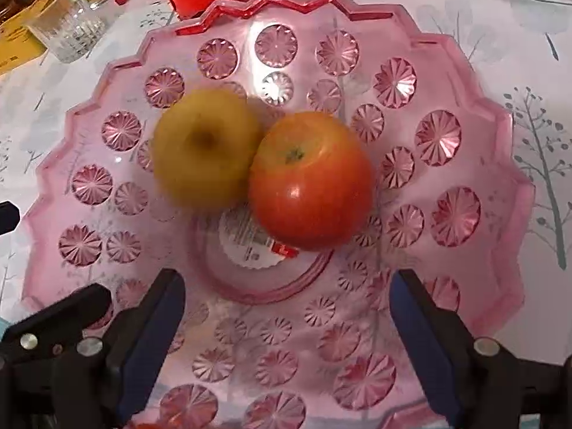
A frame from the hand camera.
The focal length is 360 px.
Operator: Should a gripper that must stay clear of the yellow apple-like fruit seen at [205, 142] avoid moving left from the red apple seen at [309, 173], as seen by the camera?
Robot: yes
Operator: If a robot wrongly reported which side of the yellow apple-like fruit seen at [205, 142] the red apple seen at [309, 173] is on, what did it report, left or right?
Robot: left
